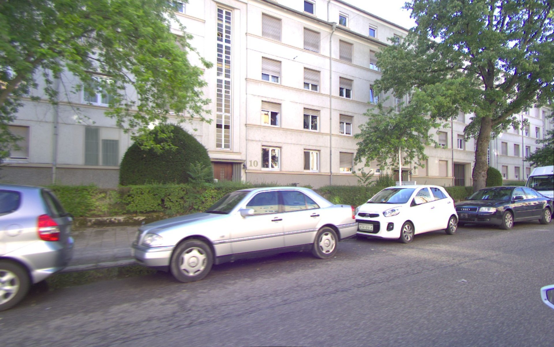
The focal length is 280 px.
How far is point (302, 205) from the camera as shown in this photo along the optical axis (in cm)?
554

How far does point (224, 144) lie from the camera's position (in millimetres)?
21904

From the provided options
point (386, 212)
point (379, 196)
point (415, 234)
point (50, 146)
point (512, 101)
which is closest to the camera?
point (386, 212)

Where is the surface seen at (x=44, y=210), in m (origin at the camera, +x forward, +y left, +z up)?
(3.73, 3.08, -0.44)

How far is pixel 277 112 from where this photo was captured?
20.8 m

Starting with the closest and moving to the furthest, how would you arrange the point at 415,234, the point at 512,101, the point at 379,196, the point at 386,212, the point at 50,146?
the point at 386,212 < the point at 415,234 < the point at 379,196 < the point at 50,146 < the point at 512,101

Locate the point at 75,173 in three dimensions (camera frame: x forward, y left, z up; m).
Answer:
(14.39, 10.33, 0.12)

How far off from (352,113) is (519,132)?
3265cm

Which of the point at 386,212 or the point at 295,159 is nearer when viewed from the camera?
the point at 386,212

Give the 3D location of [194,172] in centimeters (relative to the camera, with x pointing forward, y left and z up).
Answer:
(1050, 312, 10)

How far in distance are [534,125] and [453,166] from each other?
2101 centimetres

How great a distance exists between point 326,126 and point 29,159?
60.5 ft

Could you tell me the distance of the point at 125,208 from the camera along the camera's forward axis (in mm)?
9624

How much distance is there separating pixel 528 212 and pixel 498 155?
33570mm

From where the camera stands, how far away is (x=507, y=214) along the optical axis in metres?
9.74

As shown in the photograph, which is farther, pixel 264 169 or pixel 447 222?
pixel 264 169

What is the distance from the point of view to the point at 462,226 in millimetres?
9373

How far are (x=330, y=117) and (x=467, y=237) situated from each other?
16926 millimetres

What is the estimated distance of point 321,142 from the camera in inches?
885

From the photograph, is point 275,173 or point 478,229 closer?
point 478,229

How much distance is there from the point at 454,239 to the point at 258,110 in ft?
49.7

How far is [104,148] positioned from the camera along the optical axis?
15208mm

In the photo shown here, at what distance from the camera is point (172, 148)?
36.1 ft
